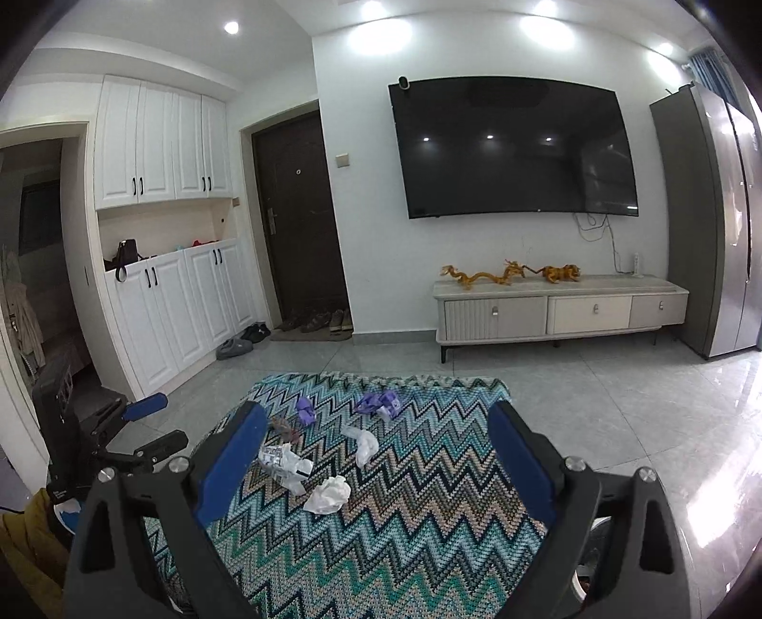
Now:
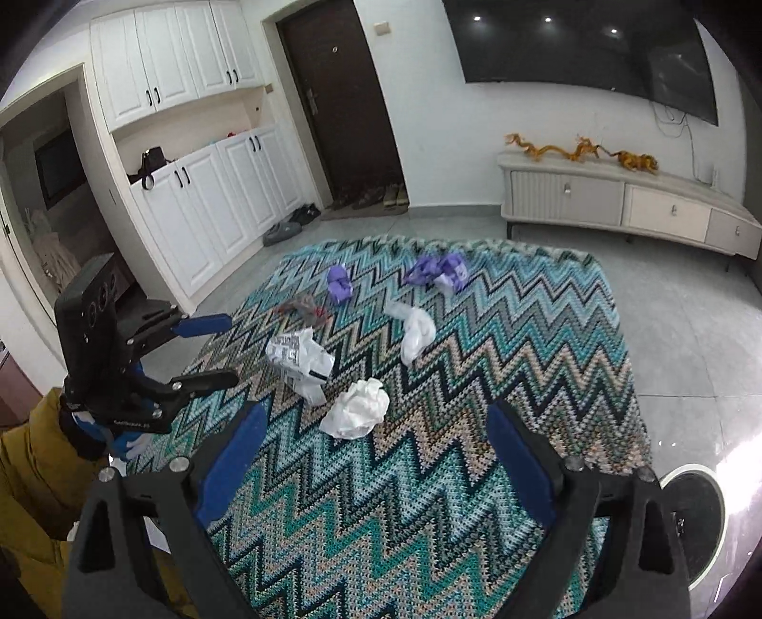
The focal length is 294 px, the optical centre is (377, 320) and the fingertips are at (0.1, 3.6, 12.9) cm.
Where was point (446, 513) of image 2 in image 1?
[395, 551]
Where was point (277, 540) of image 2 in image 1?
[281, 581]
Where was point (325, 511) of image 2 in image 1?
[314, 558]
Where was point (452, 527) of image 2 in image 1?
[401, 559]
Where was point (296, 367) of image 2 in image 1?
[284, 468]
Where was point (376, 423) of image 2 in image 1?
[343, 503]
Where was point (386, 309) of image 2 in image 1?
[343, 431]
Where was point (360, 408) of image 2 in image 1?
[333, 493]
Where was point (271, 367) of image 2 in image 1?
[259, 469]
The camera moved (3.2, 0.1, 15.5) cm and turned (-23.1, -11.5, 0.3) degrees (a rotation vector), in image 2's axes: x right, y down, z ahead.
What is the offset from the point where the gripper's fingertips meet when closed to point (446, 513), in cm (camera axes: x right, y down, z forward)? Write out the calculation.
Same point in image 1: (395, 551)
Lens distortion: too large to triangulate
Depth by eye ≈ 17.9 cm
Right of the camera ≈ 5.1 cm
Down from the camera ≈ 14.3 cm
Offset = (right, down, depth) - fingertips = (5.1, 14.3, 17.9) - (0.1, 3.6, 12.9) = (5.0, 10.7, 5.0) cm
Would closing now pinch that exact spot? no
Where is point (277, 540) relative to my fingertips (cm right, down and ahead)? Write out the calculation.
Same point in image 1: (281, 581)
Lens distortion: too large to triangulate
Depth by eye ≈ 18.4 cm
Right of the camera ≈ -8.3 cm
Down from the camera ≈ 18.5 cm
Offset = (right, down, depth) - fingertips = (-8.3, 18.5, 18.4) - (0.1, 3.6, 12.9) = (-8.4, 14.9, 5.5) cm
Would closing now pinch that exact spot? no
